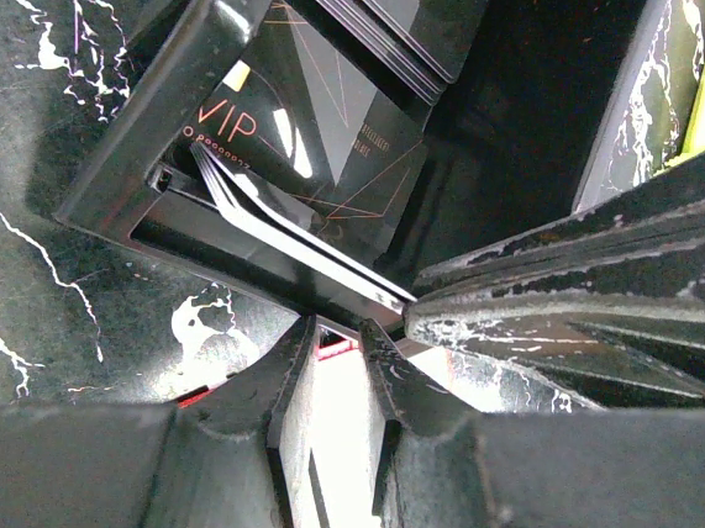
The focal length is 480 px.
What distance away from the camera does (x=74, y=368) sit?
13.8 cm

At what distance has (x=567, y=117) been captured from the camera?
0.156m

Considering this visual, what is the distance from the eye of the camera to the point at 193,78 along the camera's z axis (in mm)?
79

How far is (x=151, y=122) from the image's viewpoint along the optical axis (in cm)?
8.5

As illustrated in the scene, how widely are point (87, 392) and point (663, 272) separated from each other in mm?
148

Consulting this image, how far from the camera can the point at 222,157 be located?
137 millimetres

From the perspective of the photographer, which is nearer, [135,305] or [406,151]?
[135,305]

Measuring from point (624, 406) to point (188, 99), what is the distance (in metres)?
0.105

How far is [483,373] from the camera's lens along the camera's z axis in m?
0.257

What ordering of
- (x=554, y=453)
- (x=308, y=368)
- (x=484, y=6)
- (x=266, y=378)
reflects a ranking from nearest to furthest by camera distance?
(x=554, y=453) < (x=266, y=378) < (x=308, y=368) < (x=484, y=6)

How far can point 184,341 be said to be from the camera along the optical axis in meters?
0.157

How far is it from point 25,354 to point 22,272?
2.3 centimetres

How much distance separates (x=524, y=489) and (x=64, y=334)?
0.460ft

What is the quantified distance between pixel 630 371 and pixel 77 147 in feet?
0.479

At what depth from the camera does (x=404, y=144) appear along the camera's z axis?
179 mm

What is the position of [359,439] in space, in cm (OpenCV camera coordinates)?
(0.3, 7.1, 19.5)

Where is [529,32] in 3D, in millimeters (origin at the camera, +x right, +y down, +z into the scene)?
(66, -86, 179)

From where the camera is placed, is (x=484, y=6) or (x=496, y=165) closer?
(x=496, y=165)

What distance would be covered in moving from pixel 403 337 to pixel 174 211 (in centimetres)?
8.4

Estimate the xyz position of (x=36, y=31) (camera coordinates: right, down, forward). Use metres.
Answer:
(-0.081, -0.060, 0.121)

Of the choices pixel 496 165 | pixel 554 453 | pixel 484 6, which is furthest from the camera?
pixel 484 6

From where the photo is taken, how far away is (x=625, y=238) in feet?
0.255

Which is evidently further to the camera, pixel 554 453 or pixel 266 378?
pixel 266 378
